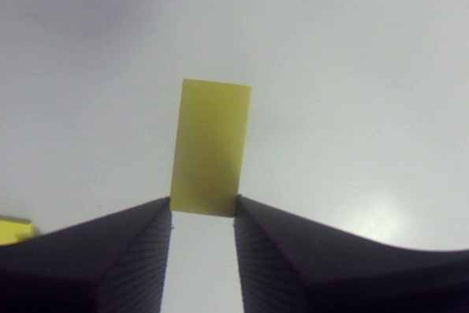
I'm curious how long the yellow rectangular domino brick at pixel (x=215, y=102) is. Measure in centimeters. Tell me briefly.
Looks like 5 cm.

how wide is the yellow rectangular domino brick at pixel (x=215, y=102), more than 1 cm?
yep

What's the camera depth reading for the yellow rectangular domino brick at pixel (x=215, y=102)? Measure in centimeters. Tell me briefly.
About 13 cm from the camera.

